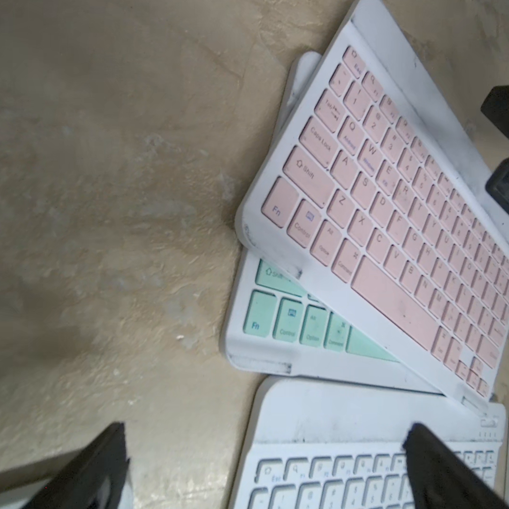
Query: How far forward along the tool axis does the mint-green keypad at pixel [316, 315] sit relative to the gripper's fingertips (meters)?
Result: 0.065 meters.
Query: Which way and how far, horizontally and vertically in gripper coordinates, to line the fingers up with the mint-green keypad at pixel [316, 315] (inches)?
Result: The gripper should go 0.9 inches right and 0.8 inches down.
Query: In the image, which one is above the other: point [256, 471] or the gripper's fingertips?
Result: The gripper's fingertips appear above point [256, 471] in the image.
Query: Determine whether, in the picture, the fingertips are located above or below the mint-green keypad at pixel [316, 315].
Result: The fingertips appear below the mint-green keypad at pixel [316, 315] in the picture.
